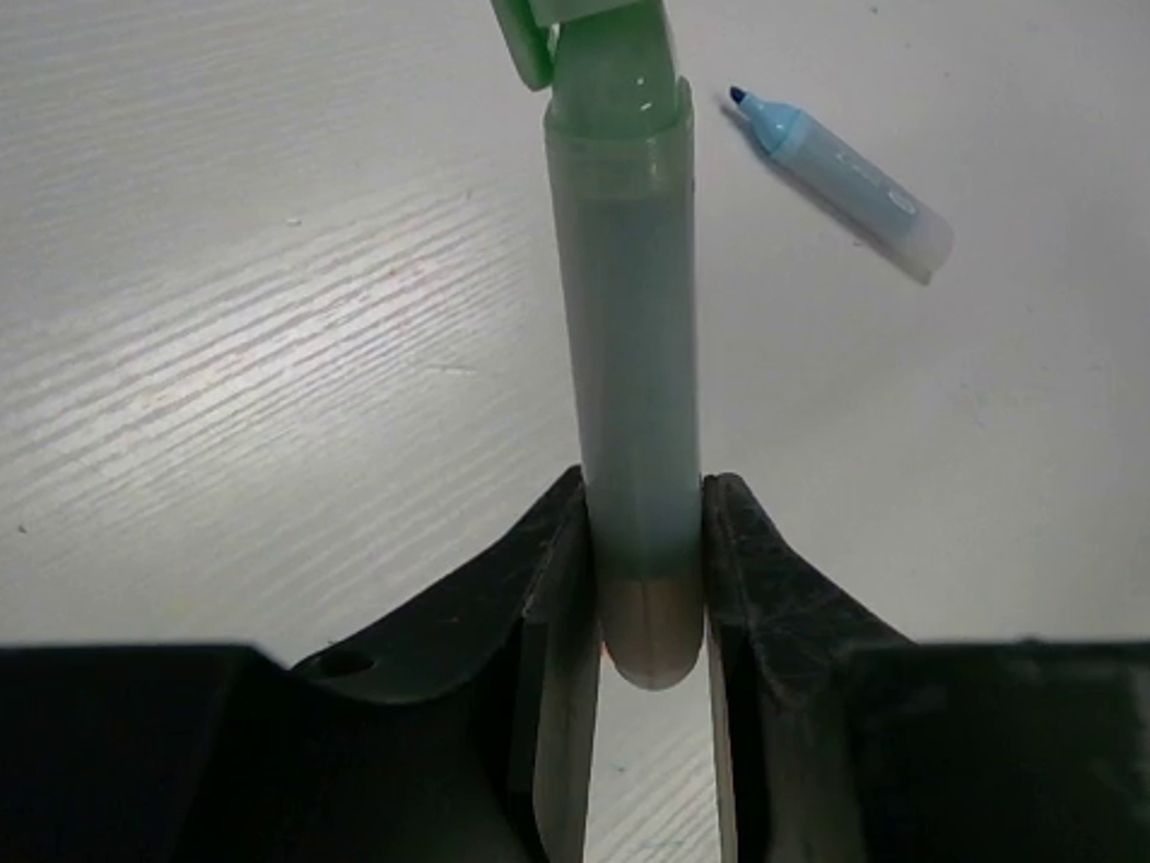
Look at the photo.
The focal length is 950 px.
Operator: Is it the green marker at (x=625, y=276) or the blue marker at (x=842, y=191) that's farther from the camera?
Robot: The blue marker
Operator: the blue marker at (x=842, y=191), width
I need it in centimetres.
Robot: 2.2 centimetres
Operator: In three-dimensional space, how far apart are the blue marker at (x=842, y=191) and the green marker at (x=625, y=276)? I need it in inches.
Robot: 10.7 inches
